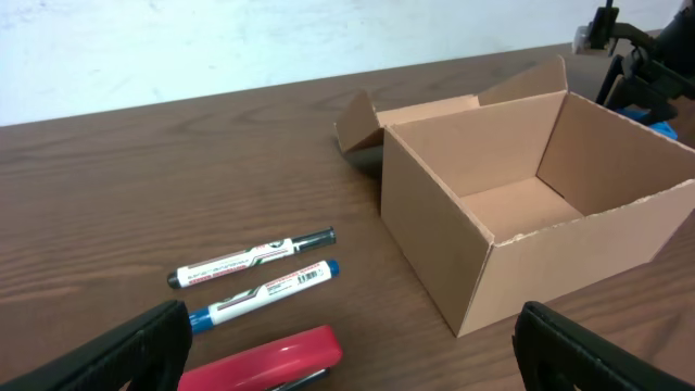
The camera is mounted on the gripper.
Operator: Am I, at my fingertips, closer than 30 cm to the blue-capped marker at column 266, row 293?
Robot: Yes
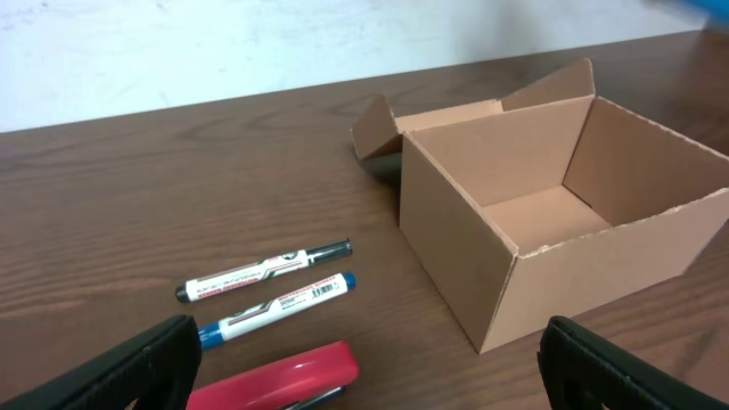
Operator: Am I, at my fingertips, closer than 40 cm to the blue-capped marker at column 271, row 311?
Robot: Yes
